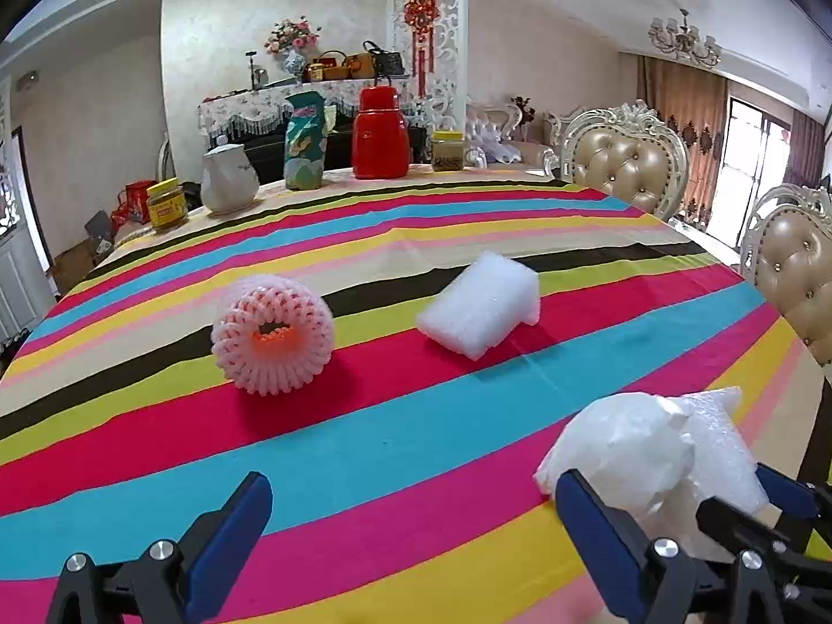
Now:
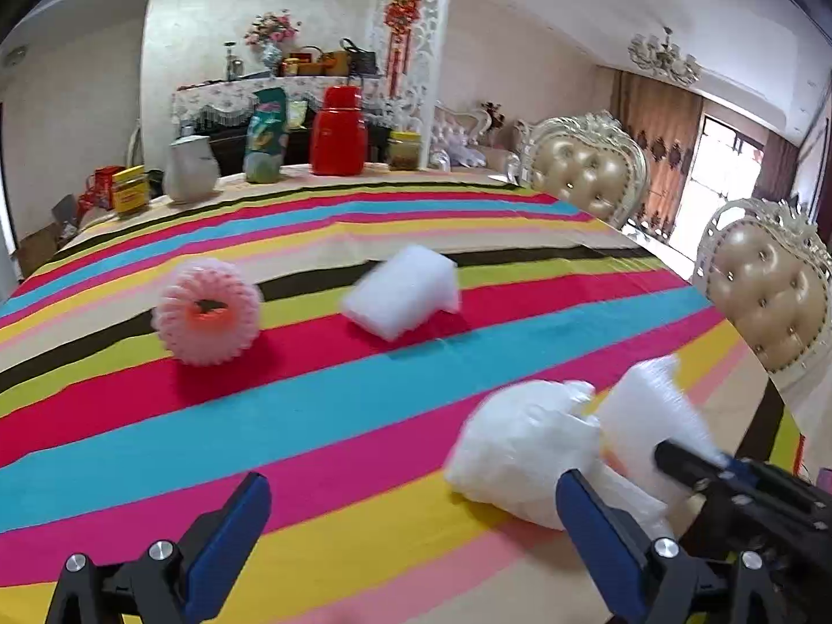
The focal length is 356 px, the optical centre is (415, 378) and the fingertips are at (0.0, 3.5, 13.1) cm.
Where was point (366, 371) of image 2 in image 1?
[455, 394]
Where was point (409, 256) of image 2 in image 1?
[486, 265]
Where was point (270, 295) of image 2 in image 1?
[336, 312]
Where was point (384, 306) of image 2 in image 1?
[468, 321]
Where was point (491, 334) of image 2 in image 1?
[574, 347]
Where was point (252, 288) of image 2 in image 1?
[322, 307]
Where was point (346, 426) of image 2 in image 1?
[440, 459]
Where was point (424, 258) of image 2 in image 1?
[502, 267]
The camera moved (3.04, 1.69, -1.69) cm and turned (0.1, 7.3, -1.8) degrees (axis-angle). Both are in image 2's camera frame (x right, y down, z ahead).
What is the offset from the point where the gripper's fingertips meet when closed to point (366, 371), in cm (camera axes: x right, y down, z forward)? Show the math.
Same point in image 1: (455, 394)
Lens distortion: small
Corrected for the turn = (455, 394) rotated by (-0.1, -7.3, 1.8) degrees = (409, 395)
Disparity in x = 409 - 366 = 43 px
Pixels from centre = 409 - 415 = -6 px
Depth = (focal length · move right - pixels from centre · move ahead) / disparity = (356 · 3.04 - (-6) · (-1.69)) / 43 = (1082.24 - 10.14) / 43 = 1072.1 / 43 = 24.9 cm
Right of the camera = (x - centre x) · depth / focal length = (366 - 415) · 24.9 / 356 = -3.4 cm
Down from the camera = (y - centre y) · depth / focal length = (371 - 378) · 24.9 / 356 = -0.5 cm
Offset = (right, down, depth) - fingertips = (-3.4, -0.5, 24.9) - (0.0, 3.5, 13.1) = (-3.4, -4.0, 11.8) cm
Between the fingers? no
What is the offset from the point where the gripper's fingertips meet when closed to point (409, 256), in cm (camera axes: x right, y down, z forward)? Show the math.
Same point in image 1: (486, 265)
Lens distortion: too large to triangulate
Depth by eye ≈ 28.2 cm
Right of the camera ≈ -0.4 cm
Down from the camera ≈ -10.1 cm
Offset = (right, down, depth) - fingertips = (-0.4, -10.1, 28.2) - (0.0, 3.5, 13.1) = (-0.4, -13.6, 15.1) cm
Between the fingers? no
